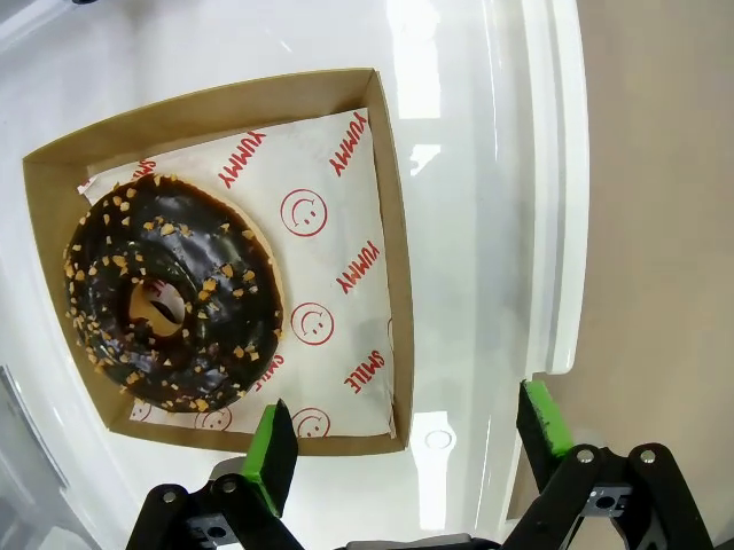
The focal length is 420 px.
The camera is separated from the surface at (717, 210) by 14.3 cm.
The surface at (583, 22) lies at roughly 12.3 cm from the camera.
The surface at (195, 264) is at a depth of 13.0 cm.
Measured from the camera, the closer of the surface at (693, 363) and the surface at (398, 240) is the surface at (398, 240).
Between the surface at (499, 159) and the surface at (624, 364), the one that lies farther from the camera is the surface at (624, 364).
